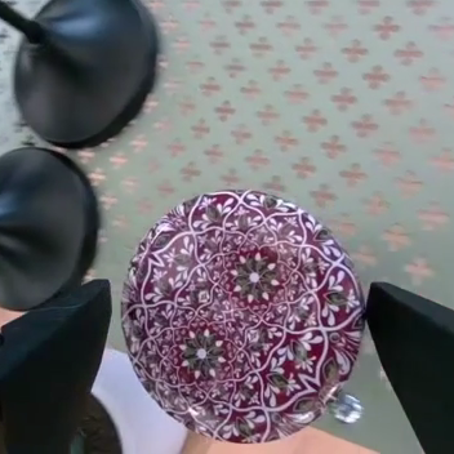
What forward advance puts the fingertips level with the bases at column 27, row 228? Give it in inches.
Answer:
1.8 inches ahead.
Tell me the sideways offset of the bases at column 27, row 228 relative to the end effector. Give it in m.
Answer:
Roughly 0.073 metres to the left for the bases at column 27, row 228.
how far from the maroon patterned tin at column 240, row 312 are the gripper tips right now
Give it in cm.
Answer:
It's 0.4 centimetres.
